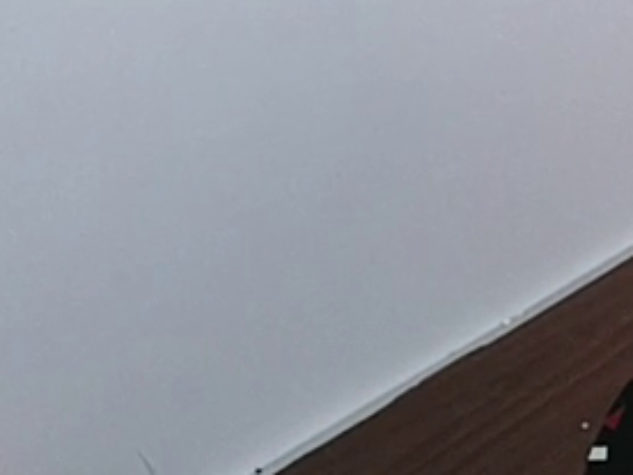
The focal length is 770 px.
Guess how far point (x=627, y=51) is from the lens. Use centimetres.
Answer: roughly 61.9 centimetres
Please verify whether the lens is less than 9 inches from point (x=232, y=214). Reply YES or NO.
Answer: NO
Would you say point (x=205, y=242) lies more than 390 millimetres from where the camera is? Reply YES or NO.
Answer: YES
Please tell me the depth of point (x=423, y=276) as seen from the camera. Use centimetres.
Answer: roughly 57.4 centimetres
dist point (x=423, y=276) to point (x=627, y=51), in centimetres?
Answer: roughly 27.1 centimetres
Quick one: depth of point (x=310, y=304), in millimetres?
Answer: roughly 540 millimetres
